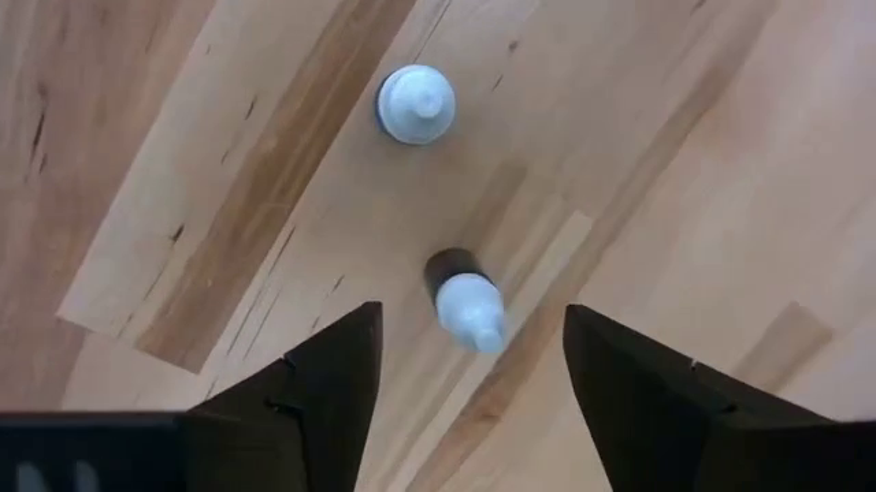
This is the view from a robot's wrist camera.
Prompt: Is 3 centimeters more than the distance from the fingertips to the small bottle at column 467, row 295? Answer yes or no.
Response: yes

